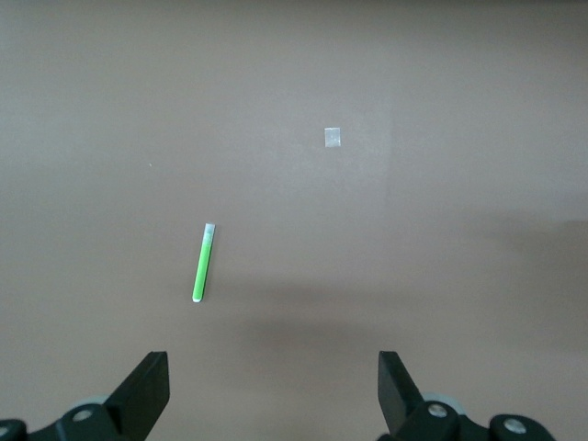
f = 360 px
Question: Is the spot at pixel 34,97 at less than 78 cm from the camera? Reply YES or NO.
Answer: YES

Question: Give a pixel on the green pen, and its distance along the optical axis in cm. If it isn't there, say "NOT_FOUND".
Answer: 203,263, 57.2 cm

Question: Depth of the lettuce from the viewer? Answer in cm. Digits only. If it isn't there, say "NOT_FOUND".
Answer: NOT_FOUND

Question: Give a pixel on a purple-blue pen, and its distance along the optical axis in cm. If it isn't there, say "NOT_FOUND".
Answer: NOT_FOUND

